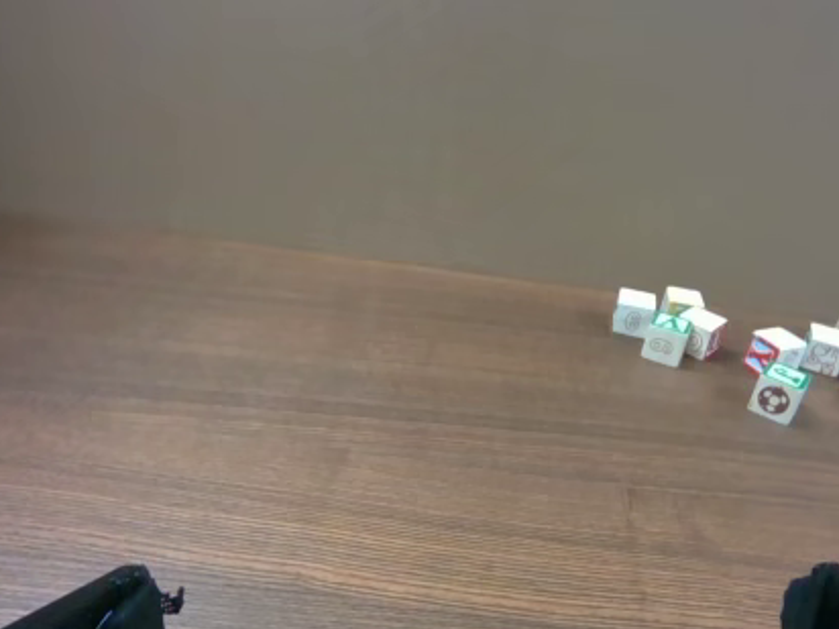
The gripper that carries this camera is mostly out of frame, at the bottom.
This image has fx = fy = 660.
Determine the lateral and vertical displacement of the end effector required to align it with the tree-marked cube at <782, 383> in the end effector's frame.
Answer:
209mm right, then 141mm down
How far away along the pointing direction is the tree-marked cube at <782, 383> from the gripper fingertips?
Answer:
339mm
